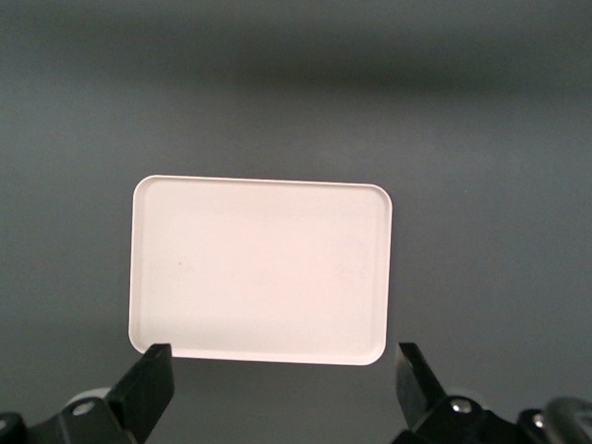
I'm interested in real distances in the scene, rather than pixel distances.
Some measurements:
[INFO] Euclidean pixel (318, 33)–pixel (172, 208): 33.6 cm
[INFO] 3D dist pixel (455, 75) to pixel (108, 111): 51.6 cm
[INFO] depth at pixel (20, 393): 56.2 cm
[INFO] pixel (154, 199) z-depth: 55.8 cm
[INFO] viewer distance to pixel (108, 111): 55.8 cm
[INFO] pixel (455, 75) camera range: 55.7 cm
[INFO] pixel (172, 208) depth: 55.8 cm
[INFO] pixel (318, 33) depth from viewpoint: 55.6 cm
